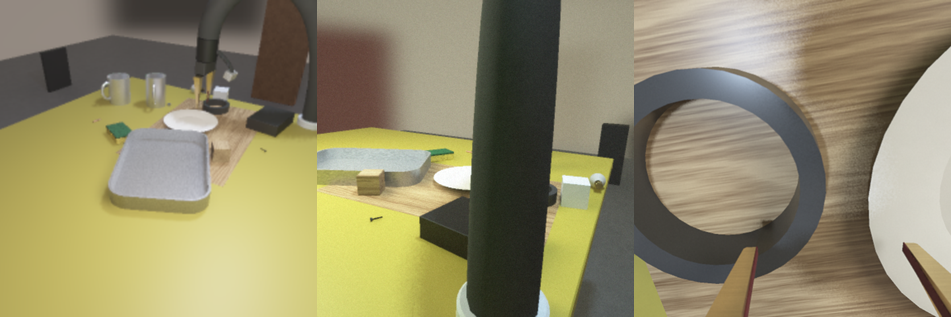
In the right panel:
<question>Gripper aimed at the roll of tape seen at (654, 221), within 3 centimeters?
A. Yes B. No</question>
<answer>B. No</answer>
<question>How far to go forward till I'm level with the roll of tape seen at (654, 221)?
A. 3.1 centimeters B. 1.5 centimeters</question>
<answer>B. 1.5 centimeters</answer>
